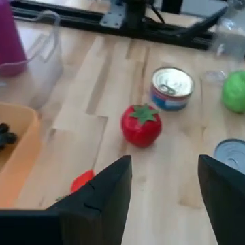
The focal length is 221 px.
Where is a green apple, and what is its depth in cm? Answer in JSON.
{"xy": [243, 92], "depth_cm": 40.6}
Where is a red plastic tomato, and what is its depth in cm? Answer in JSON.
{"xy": [141, 126], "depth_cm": 32.8}
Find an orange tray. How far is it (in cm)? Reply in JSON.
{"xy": [9, 160], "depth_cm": 25.6}
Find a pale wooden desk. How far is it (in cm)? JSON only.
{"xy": [105, 89], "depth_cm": 44.8}
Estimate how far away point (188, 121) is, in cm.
42.1
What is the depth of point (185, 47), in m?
0.586
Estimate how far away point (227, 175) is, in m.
0.081
